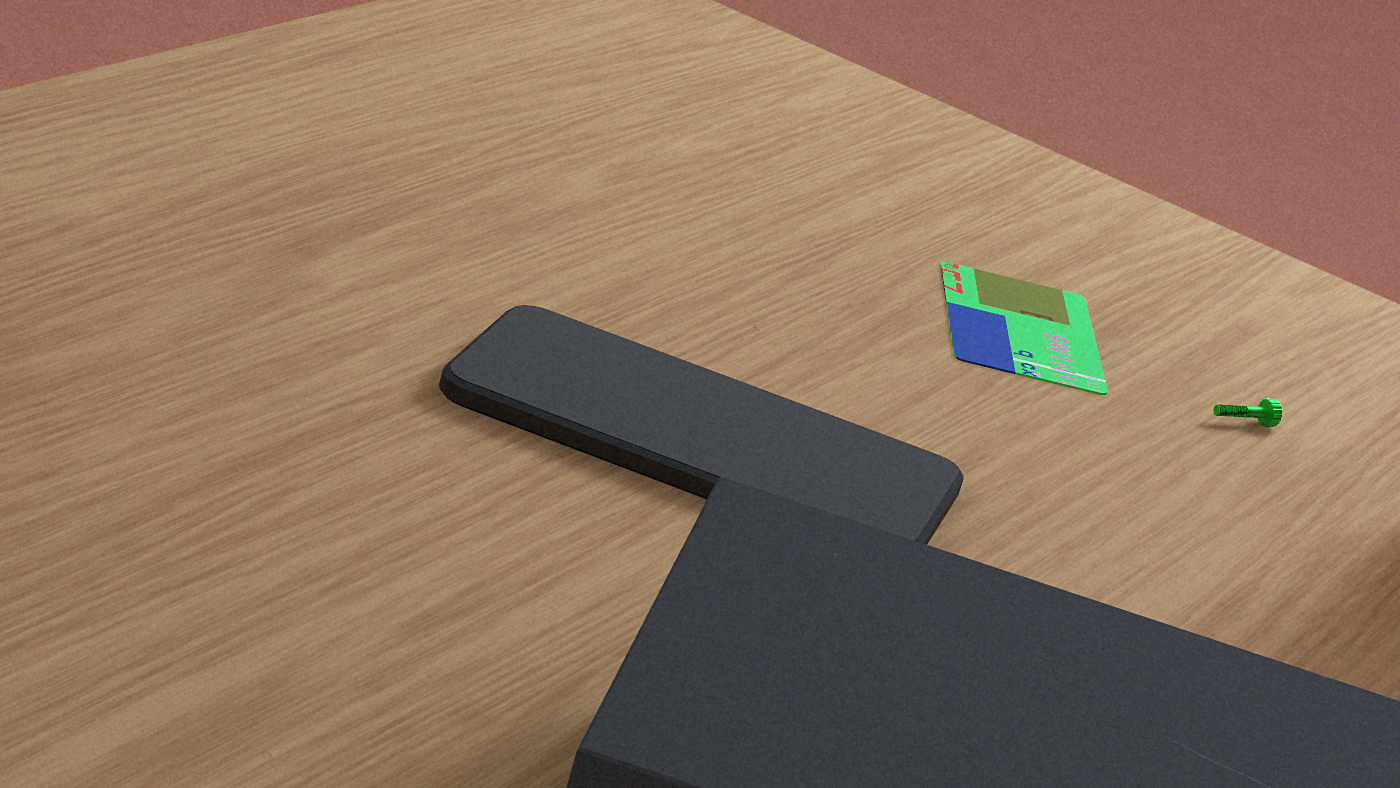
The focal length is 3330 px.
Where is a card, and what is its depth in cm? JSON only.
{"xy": [1022, 328], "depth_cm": 115.8}
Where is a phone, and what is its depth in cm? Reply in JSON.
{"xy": [692, 423], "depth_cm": 100.0}
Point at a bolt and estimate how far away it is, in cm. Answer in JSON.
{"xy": [1262, 412], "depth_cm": 113.2}
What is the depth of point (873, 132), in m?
1.306
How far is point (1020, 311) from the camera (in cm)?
117.2
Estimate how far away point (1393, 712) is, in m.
0.819
